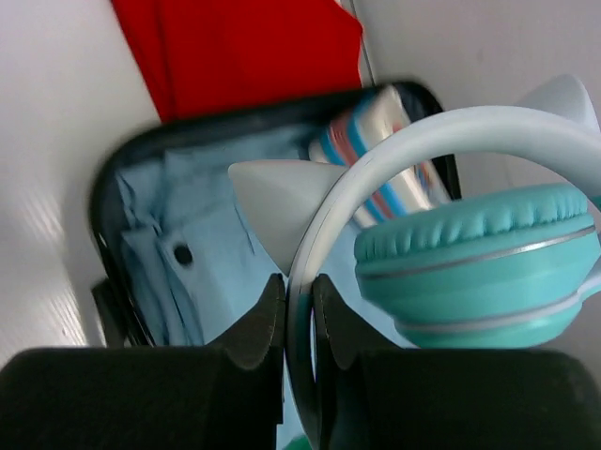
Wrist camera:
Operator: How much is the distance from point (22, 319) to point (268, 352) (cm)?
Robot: 31.4 cm
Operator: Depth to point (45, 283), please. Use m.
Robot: 0.302 m
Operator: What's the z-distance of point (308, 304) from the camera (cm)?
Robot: 12.8 cm
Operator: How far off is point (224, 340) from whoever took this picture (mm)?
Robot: 83 mm
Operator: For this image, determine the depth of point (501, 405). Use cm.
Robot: 3.1 cm
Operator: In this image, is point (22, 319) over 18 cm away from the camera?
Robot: Yes
